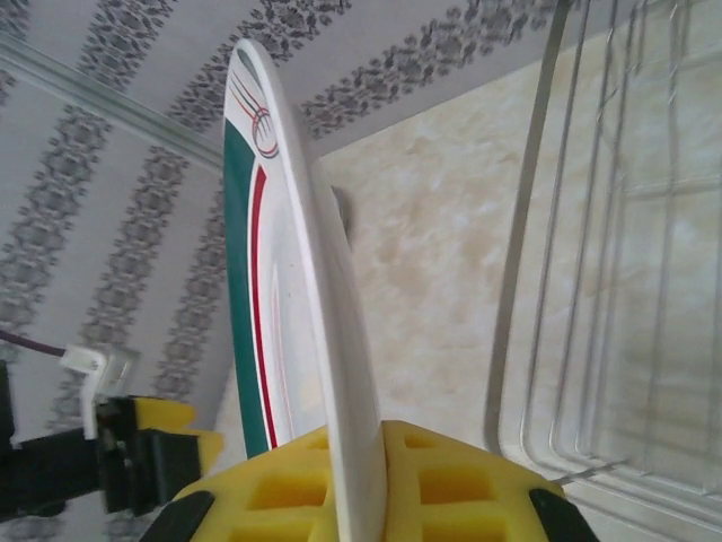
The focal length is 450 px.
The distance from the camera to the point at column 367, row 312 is 21.6 inches.
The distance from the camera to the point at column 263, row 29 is 20.5 inches.
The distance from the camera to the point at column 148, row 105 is 29.2 inches.
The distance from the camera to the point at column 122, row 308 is 29.2 inches.
